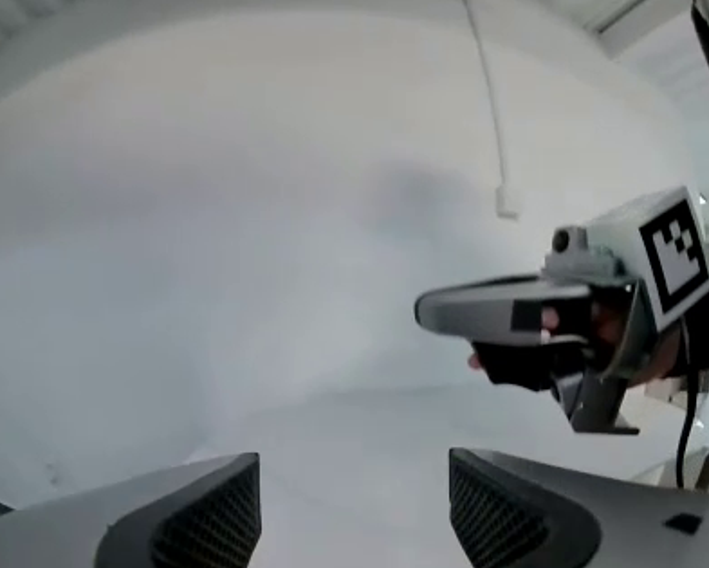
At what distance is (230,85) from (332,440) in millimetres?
1058

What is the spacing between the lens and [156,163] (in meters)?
0.705

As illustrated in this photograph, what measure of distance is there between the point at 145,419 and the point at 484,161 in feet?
4.502

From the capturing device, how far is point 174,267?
27.81 inches

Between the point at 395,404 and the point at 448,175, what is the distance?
2.339ft

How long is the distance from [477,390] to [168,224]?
1067mm

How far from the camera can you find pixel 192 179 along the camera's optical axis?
0.719 meters

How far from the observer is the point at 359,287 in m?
0.769

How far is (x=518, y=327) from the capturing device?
0.152m

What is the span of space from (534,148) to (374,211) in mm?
665

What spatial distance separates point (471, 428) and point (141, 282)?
986mm

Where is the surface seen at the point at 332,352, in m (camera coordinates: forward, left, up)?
(0.753, 0.063, -0.195)

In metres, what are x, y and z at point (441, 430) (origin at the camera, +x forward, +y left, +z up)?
(0.560, -0.205, -0.339)

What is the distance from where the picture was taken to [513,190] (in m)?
0.807

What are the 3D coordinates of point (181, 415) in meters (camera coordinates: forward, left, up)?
(0.686, 0.534, -0.387)

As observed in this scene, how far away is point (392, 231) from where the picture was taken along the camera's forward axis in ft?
2.571

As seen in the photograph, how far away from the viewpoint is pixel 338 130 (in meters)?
0.772

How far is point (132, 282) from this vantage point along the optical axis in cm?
68.7
